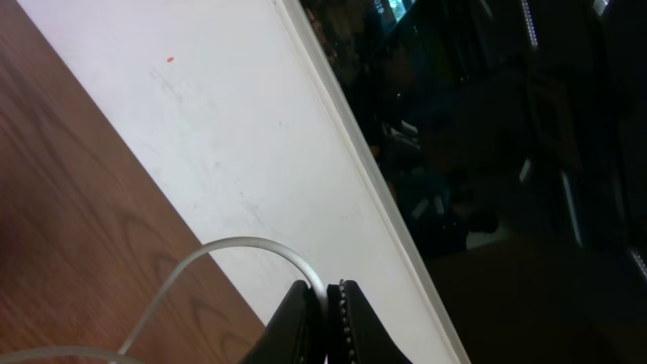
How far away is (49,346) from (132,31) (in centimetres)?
43.7

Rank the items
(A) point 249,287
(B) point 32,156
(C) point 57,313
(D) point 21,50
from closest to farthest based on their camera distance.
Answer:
(C) point 57,313 → (B) point 32,156 → (D) point 21,50 → (A) point 249,287

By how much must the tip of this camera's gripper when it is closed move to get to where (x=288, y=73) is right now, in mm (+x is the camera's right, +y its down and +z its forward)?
(-55, -198, 400)

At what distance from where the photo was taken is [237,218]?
624 mm

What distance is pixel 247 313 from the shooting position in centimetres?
70.6

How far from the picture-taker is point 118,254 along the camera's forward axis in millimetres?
492

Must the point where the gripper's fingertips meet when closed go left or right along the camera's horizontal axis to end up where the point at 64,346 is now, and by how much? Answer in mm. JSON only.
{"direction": "left", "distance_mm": 312}

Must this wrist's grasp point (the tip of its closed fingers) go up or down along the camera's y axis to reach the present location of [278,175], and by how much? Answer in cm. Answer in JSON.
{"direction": "up", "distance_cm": 4.5}

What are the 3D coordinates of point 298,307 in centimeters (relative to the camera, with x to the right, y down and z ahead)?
(-0.6, 2.9, 7.5)

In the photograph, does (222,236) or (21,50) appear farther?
(222,236)

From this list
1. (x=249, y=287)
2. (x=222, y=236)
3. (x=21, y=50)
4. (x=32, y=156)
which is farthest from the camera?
(x=249, y=287)

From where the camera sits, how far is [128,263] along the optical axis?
50.2 centimetres

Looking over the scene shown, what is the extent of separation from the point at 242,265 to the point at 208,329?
0.432 ft

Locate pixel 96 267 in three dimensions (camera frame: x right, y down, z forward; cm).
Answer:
(-32.2, 12.0, 45.7)

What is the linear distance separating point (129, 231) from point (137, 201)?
57 millimetres

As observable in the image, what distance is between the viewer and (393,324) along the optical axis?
27.19 inches

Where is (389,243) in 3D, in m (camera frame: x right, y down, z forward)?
(0.117, 0.112, 0.603)

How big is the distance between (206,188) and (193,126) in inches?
4.59

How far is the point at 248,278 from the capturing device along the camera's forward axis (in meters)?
0.688

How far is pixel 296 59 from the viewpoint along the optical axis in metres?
0.486

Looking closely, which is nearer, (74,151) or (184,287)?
(74,151)

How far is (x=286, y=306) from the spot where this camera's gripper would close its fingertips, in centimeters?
2.2

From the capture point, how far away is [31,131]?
445 millimetres

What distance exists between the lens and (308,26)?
0.493 meters

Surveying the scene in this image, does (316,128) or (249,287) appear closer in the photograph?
(316,128)

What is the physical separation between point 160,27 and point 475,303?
4.469 ft

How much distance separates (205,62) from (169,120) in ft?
0.408
